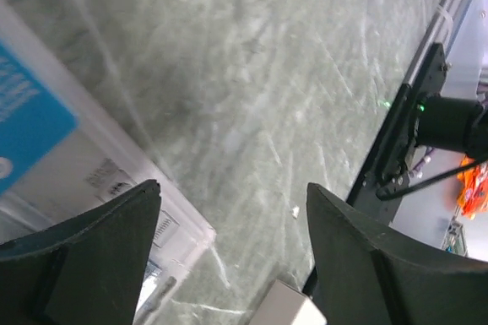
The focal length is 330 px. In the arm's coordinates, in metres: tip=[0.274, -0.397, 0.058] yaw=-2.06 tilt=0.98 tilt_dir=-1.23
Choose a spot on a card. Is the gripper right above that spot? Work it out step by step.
Card: pixel (26, 114)
Going straight down, the gripper lands at: (176, 169)
Gap right in the image: about -0.072 m
Gap up in the image: about 0.037 m
Image right, in the arm's axes = (cos(yaw), sin(yaw)) = (cos(-2.06), sin(-2.06)) = (-0.470, -0.883)
Image up, in the arm's axes = (-sin(yaw), cos(yaw)) = (0.883, -0.470)
Move = gap right * image right + gap up * image up = -0.072 * (-0.470, -0.883) + 0.037 * (0.883, -0.470) = (0.067, 0.046) m
New position = tip + move = (0.274, -0.397) + (0.067, 0.046) = (0.341, -0.351) m
Distance to move = sqrt(0.067^2 + 0.046^2) = 0.081 m
Lined up (within 0.02 m)? 0.081 >= 0.02, so no
